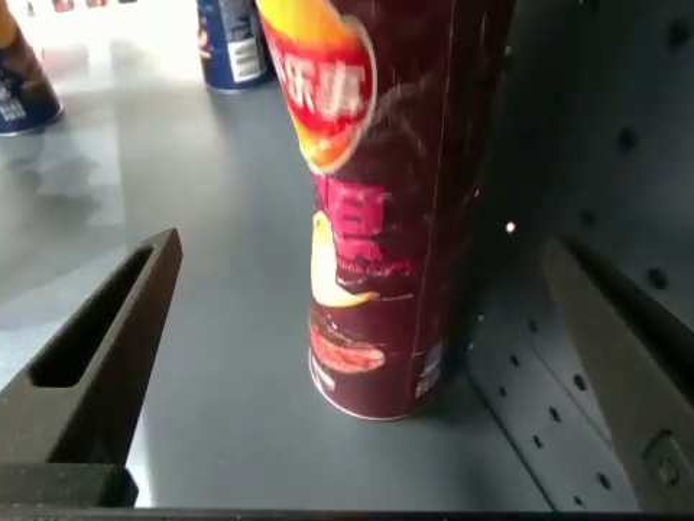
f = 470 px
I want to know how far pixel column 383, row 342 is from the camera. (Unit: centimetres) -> about 18 centimetres
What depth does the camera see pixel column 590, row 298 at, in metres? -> about 0.10 metres
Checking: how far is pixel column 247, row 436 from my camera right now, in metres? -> about 0.23 metres
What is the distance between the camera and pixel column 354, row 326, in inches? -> about 7 inches
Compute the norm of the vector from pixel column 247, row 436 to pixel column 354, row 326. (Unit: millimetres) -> about 96 millimetres
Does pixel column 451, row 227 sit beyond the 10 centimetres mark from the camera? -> yes
